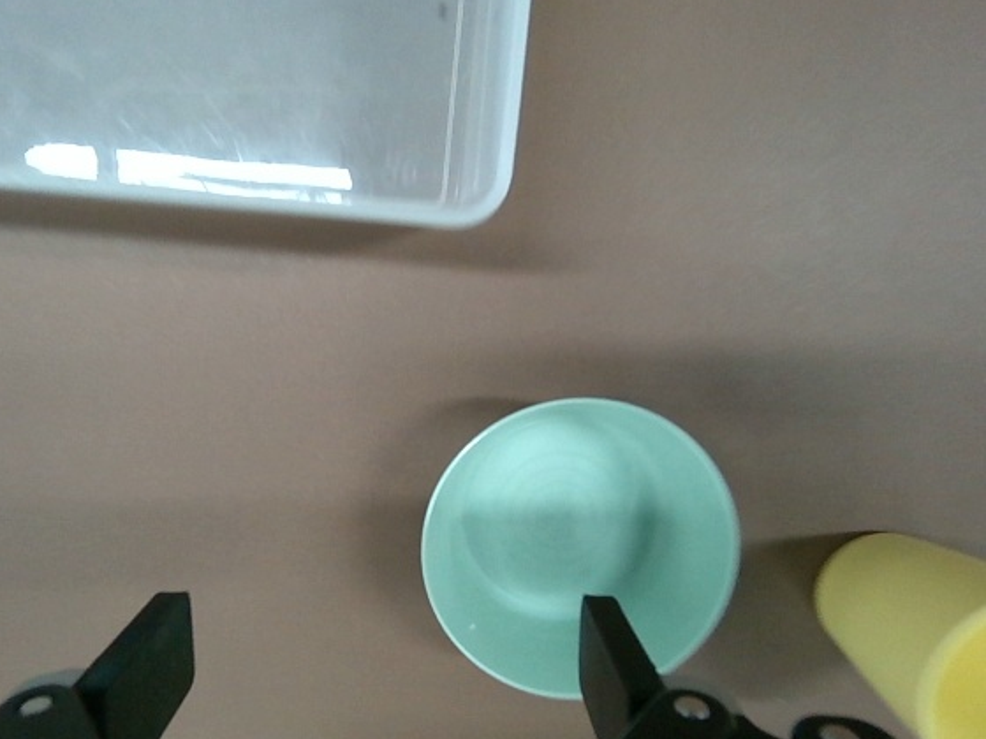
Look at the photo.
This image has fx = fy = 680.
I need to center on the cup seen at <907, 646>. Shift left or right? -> right
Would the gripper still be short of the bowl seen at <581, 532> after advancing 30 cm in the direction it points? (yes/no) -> no
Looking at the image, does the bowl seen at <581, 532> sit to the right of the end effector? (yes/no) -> yes
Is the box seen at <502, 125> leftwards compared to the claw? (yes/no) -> no
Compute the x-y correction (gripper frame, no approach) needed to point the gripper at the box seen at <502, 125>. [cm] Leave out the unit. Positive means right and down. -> (3.5, -14.1)
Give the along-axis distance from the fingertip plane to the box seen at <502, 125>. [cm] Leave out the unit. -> 7.3
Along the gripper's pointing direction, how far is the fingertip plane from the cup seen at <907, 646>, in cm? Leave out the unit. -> 7.4
